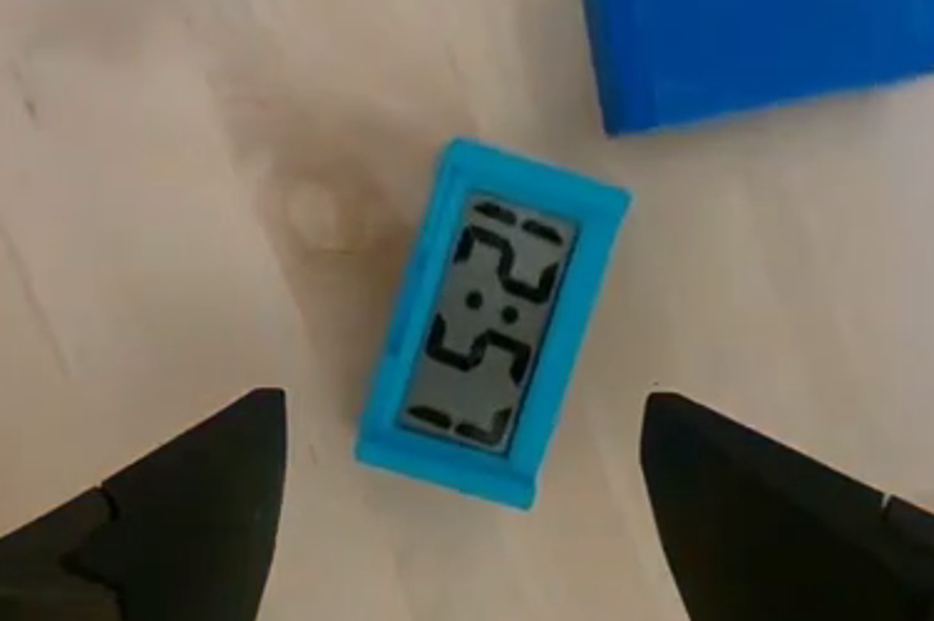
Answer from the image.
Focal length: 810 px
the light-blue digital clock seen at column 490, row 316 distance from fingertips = 4.6 centimetres.
